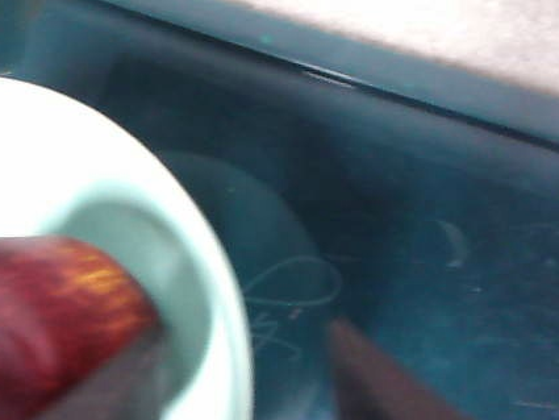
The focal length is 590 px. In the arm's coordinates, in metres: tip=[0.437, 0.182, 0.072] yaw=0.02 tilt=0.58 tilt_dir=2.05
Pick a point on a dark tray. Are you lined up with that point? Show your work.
Dark tray: pixel (470, 213)
Spot straight below the gripper: (250, 340)
Gap right in the image ~ 0.047 m
Gap up in the image ~ 0.029 m
Image right, in the arm's axes = (cos(yaw), sin(yaw)) = (cos(0.02), sin(0.02)) = (1.000, 0.020)
Image up, in the arm's axes = (-sin(yaw), cos(yaw)) = (-0.020, 1.000)
Move = gap right * image right + gap up * image up = 0.047 * (1.000, 0.020) + 0.029 * (-0.020, 1.000) = (0.046, 0.030) m
New position = tip + move = (0.437, 0.182) + (0.046, 0.030) = (0.483, 0.212) m
Length of the move = sqrt(0.046**2 + 0.030**2) = 0.055 m
Lined up (within 0.02 m)? 0.055 >= 0.02, so no
